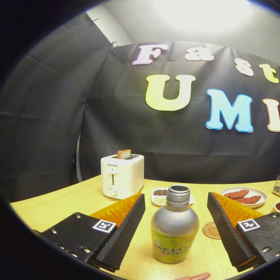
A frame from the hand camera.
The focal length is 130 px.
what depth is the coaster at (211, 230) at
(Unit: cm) Around 19.5 cm.
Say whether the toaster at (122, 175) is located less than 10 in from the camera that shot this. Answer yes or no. No
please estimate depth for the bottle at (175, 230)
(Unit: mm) The bottle at (175, 230) sits about 107 mm away.
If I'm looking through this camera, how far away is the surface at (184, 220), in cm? The camera is 11.4 cm from the surface at (184, 220).
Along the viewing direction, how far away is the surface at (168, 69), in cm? 74.9 cm.
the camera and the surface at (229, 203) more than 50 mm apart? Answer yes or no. Yes
